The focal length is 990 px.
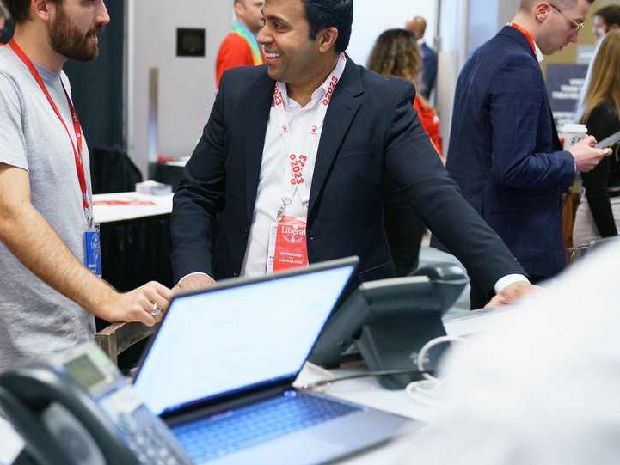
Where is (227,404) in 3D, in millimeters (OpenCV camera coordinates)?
(-134, 279, 1605)

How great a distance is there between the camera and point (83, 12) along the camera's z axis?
236 centimetres

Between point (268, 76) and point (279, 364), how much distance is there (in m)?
1.09

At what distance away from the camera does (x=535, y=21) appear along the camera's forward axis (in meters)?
3.62

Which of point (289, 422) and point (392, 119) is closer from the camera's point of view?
point (289, 422)

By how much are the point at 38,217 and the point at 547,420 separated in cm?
172

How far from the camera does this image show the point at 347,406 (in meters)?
1.67

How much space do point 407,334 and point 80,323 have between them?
0.84 m

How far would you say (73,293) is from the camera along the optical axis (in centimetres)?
204

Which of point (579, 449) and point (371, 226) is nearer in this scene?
point (579, 449)

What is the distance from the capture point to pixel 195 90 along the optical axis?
7371 mm

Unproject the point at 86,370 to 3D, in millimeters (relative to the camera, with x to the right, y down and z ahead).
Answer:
(-280, 173, 1236)

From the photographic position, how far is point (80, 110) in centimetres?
670

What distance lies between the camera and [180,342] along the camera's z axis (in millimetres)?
1452

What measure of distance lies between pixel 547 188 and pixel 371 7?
20.7 feet

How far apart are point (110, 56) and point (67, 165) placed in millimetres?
4706

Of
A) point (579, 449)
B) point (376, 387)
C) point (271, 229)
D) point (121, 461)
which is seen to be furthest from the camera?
point (271, 229)

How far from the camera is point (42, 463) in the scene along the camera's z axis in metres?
1.17

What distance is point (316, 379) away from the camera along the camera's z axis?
6.09 feet

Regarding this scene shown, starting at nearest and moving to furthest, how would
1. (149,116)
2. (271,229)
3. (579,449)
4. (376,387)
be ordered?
1. (579,449)
2. (376,387)
3. (271,229)
4. (149,116)

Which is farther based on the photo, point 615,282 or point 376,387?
point 376,387

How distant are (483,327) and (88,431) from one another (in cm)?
119

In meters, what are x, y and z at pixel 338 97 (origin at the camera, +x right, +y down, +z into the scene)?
(0.07, -0.34, 2.48)
